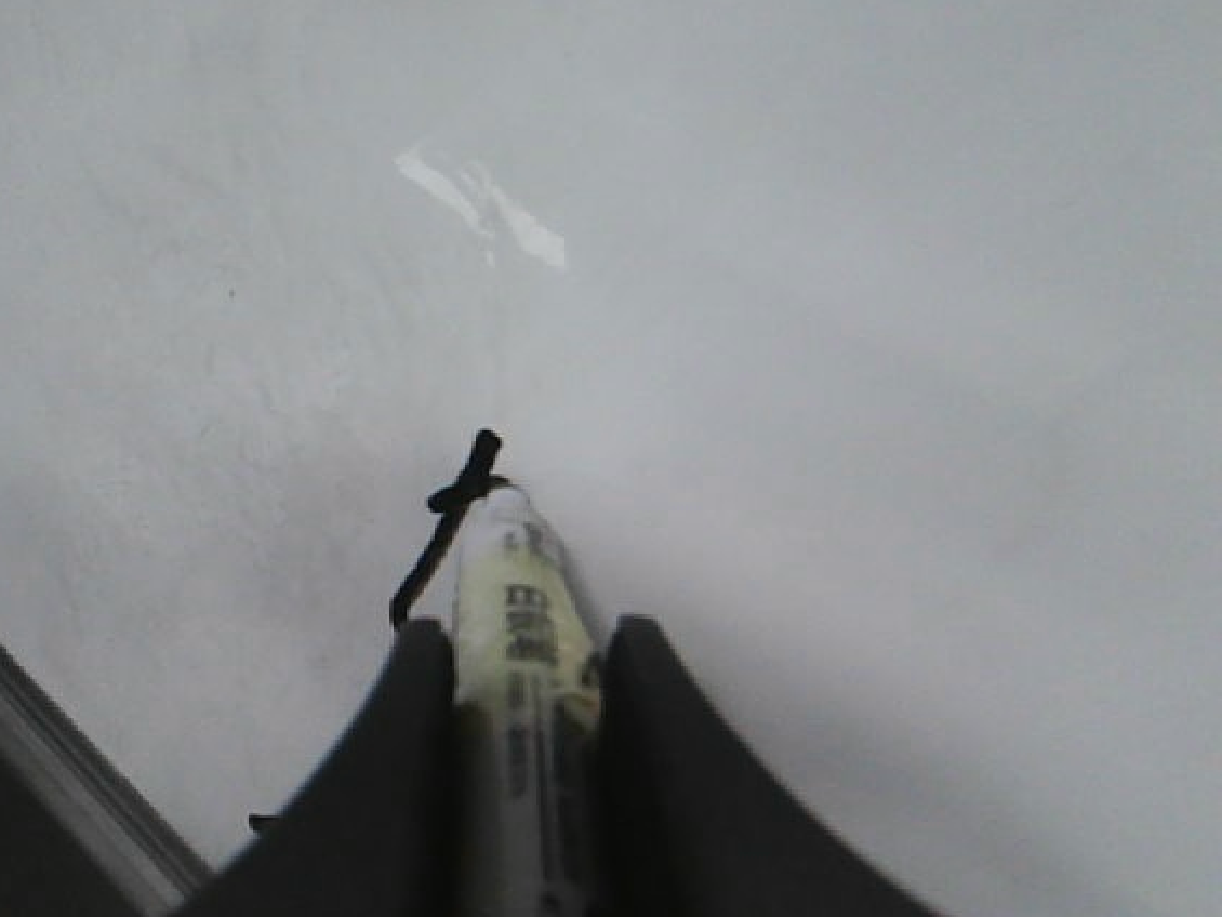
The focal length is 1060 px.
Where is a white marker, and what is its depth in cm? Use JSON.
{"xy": [526, 662], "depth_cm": 10.1}
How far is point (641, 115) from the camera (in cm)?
17.3
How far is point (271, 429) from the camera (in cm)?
21.6
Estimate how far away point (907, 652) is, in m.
0.158
